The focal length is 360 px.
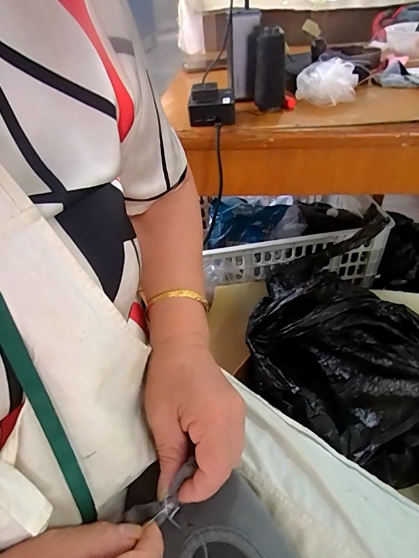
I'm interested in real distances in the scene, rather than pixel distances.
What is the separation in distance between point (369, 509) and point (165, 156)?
33.6 cm

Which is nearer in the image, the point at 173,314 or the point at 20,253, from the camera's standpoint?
the point at 20,253

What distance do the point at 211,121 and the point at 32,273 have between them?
0.465 m

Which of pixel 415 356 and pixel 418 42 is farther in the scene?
pixel 418 42

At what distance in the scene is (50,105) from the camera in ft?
0.598

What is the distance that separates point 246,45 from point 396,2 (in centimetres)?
62.4

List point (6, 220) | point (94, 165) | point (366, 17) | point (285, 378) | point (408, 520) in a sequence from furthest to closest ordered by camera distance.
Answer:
point (366, 17), point (285, 378), point (408, 520), point (94, 165), point (6, 220)

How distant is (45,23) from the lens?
0.174 metres

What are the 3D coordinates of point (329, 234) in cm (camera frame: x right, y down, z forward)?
(27.5, -10.1, 83.2)

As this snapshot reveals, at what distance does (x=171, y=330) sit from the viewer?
31.5 cm

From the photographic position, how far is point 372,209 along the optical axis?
899 mm

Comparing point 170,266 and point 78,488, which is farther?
point 170,266

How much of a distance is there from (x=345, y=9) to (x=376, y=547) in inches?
45.56

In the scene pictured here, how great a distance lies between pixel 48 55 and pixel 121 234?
10.2 centimetres

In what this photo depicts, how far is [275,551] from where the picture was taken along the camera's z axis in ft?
0.837

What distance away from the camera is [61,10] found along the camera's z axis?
175 mm

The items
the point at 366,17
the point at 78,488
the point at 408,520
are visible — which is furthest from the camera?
the point at 366,17

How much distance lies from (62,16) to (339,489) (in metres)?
0.359

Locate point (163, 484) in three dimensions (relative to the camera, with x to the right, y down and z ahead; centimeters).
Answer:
(-3.4, 15.4, 27.2)

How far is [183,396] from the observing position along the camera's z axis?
26.6 centimetres

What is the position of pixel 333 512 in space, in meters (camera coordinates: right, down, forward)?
(0.094, 0.178, 0.277)

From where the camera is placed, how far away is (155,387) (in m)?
0.285

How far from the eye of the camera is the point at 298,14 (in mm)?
970
